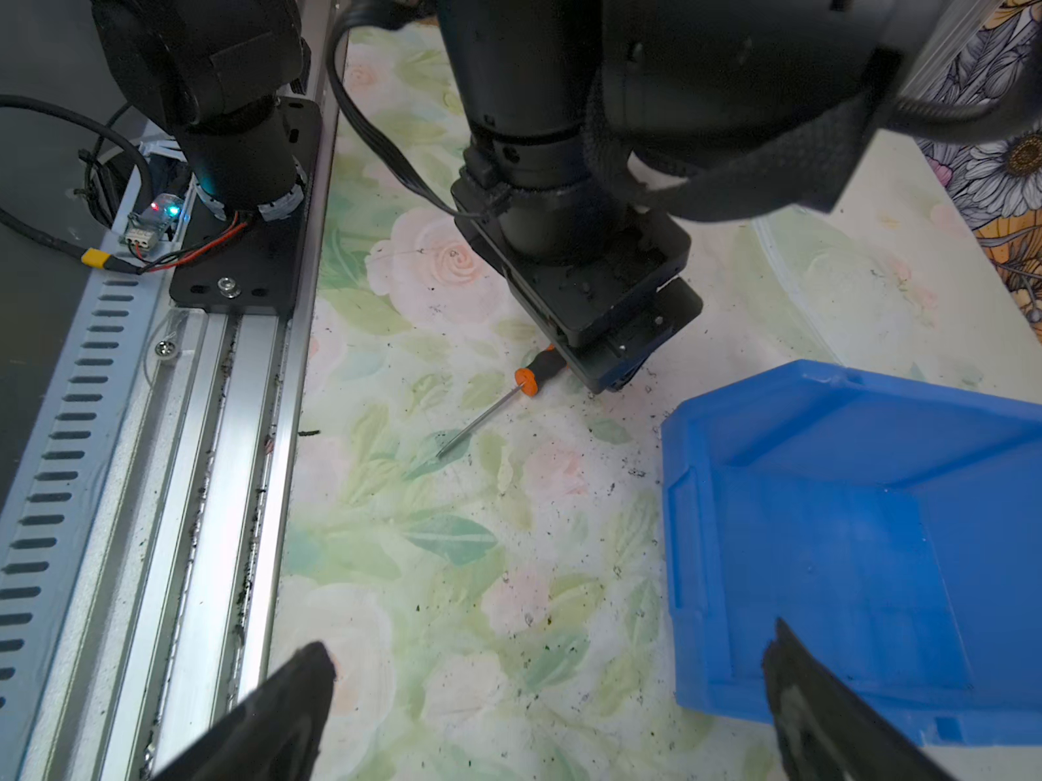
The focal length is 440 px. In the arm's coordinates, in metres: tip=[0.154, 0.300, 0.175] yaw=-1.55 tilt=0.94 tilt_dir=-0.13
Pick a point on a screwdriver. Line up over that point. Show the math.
Screwdriver: at (542, 363)
Spot straight below the gripper: (486, 649)
Gap right in the image ≈ 0.028 m
Gap up in the image ≈ 0.164 m
Image right, in the arm's axes = (cos(yaw), sin(yaw)) = (cos(-1.55), sin(-1.55)) = (0.021, -1.000)
Image up, in the arm's axes = (-sin(yaw), cos(yaw)) = (1.000, 0.021)
Move = gap right · image right + gap up · image up = 0.028 · (0.021, -1.000) + 0.164 · (1.000, 0.021) = (0.165, -0.025) m
Target = tip + move = (0.154, 0.300) + (0.165, -0.025) = (0.319, 0.275) m
Length of the move = √(0.165² + (-0.025)²) = 0.167 m
Lined up already (within 0.02 m)? 0.167 ≥ 0.02, so no
